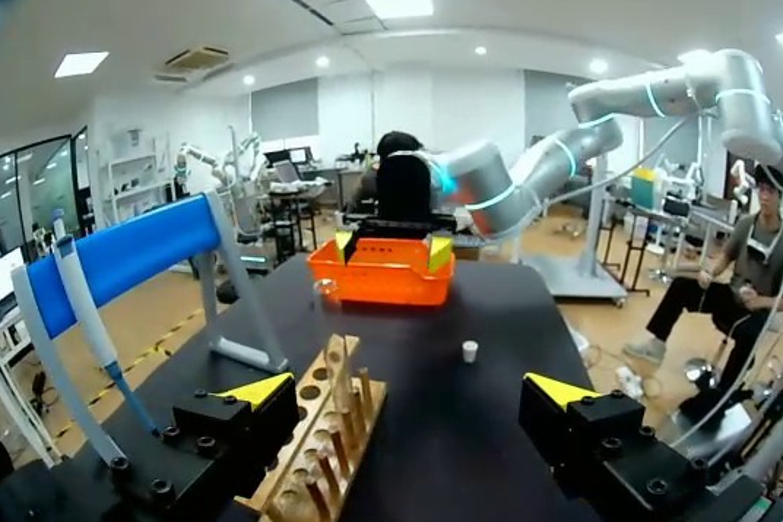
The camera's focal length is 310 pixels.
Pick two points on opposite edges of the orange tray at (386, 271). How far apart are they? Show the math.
True span ≈ 30.2 cm
Edges: (309, 266), (451, 274)
Span in the image = sqrt((451 - 309)^2 + (274 - 266)^2) = 142 px
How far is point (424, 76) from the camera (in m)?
4.560
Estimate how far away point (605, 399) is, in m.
0.068
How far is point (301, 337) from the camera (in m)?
0.508
